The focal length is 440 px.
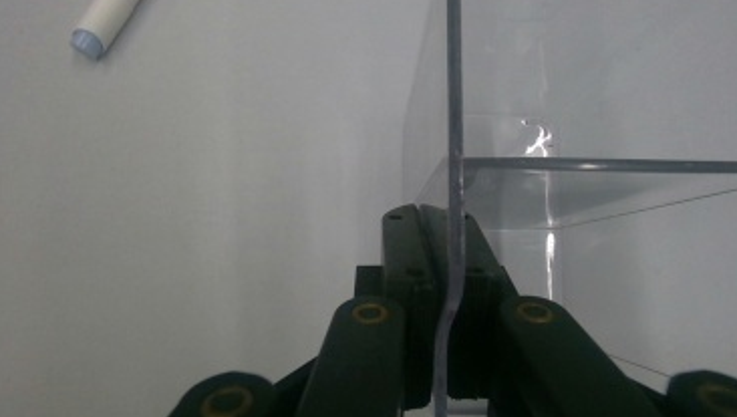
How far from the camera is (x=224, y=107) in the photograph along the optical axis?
7.60 inches

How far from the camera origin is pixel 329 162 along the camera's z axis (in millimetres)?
193

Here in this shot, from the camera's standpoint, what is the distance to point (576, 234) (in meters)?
0.196

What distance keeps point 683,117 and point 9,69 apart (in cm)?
30.8

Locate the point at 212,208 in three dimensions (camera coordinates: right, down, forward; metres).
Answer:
(-0.066, 0.000, 0.185)

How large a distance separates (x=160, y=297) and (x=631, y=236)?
0.680 ft

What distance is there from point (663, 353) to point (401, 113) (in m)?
0.159

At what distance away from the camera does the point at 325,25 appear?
0.203 metres

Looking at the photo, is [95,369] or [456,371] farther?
[95,369]

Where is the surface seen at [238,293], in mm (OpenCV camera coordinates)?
(-53, 35, 180)

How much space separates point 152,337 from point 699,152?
0.858ft

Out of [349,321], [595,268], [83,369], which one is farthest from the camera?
[595,268]

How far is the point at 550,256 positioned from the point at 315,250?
4.10 inches

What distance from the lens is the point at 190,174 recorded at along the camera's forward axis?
0.613 feet

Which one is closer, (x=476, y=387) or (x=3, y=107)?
(x=476, y=387)

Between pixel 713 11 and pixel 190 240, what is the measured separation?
28.0 cm

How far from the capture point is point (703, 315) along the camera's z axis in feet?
0.640

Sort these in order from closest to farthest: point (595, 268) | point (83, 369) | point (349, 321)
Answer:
point (349, 321), point (83, 369), point (595, 268)

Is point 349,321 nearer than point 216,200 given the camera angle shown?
Yes

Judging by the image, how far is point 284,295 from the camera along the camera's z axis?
0.596 ft

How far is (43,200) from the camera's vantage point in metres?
0.180

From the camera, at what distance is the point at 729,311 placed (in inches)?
7.73

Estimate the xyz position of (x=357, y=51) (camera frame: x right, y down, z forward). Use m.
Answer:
(-0.005, -0.072, 0.202)
